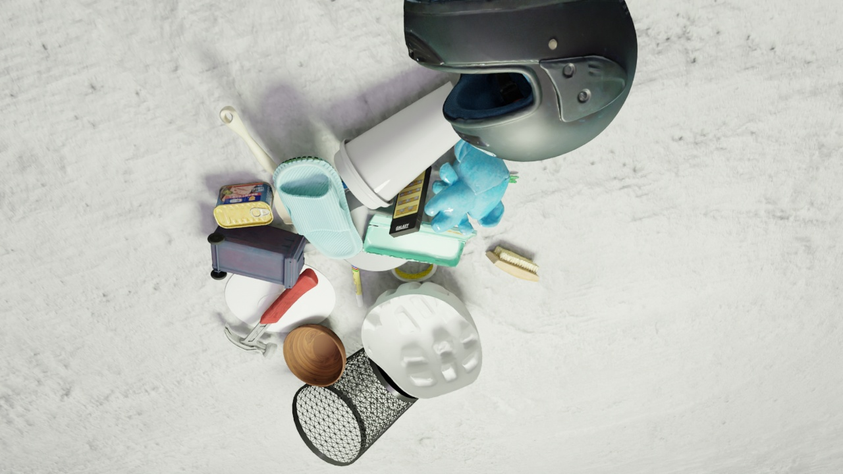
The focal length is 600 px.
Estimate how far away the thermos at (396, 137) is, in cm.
97.8
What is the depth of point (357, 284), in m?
1.259
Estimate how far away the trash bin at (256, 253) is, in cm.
111.2
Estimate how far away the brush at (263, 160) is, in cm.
98.7
